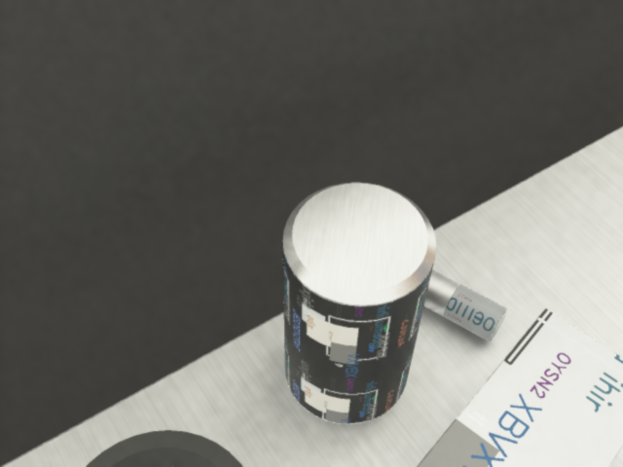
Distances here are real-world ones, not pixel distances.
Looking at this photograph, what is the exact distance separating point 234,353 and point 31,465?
0.384 feet

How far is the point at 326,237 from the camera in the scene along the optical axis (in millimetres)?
357

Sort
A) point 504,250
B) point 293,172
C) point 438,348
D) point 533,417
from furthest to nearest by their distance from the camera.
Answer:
point 293,172 > point 504,250 > point 438,348 > point 533,417

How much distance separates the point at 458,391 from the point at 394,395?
43 millimetres

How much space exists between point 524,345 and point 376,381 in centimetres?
7.1

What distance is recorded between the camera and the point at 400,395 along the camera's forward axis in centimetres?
44.0

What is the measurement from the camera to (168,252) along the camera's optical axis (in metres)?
0.592

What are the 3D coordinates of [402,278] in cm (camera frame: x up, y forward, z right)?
(-1.9, 34.5, 3.7)

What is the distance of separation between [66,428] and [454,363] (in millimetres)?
362

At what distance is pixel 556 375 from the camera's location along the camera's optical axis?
0.376 meters

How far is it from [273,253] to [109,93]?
0.245m

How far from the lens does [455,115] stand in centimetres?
68.6

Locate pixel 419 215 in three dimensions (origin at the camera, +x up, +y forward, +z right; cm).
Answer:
(0.8, 36.6, 4.7)

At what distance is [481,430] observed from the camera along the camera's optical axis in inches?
14.13

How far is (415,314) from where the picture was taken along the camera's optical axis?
37.0 cm

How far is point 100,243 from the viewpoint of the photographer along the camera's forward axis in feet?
1.783

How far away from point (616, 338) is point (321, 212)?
209 millimetres

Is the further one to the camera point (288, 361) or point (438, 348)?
point (438, 348)

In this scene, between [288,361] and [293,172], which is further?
[293,172]

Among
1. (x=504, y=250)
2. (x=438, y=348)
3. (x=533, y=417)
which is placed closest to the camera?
(x=533, y=417)

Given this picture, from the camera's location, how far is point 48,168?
0.473 metres

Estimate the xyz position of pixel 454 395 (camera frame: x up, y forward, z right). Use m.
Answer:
(-0.086, 0.448, 0.076)

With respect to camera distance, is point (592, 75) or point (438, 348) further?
point (592, 75)
